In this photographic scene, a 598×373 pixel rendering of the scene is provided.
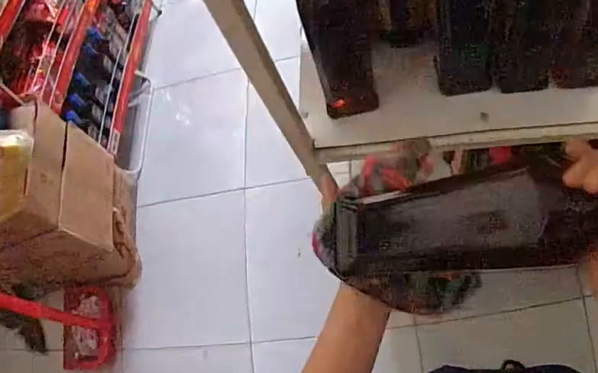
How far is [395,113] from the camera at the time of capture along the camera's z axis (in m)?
0.511

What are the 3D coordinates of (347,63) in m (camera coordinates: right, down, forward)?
(0.045, -0.122, 0.456)

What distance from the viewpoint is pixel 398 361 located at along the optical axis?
1.180 metres

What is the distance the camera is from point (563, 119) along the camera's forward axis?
471mm

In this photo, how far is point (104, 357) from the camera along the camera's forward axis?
141.9cm

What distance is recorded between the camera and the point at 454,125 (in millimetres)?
498

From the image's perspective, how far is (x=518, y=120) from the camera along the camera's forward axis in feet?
1.572

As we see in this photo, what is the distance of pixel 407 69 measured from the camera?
20.28 inches

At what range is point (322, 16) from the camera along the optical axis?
40.9 centimetres

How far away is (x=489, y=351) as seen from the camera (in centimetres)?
116.6
